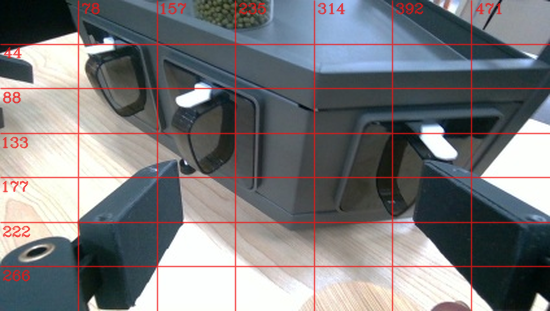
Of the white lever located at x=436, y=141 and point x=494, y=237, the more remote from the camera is the white lever located at x=436, y=141.
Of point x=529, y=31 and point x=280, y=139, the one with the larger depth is point x=529, y=31.
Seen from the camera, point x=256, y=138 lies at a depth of 17.2 centimeters.
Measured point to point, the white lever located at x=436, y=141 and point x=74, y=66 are 48.8 centimeters apart.
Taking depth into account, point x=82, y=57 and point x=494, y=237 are 54.1 centimeters apart.
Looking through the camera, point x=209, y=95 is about 16.5 centimeters away.
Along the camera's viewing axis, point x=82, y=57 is 43.8 centimeters out.
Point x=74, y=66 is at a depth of 41.7 centimeters.
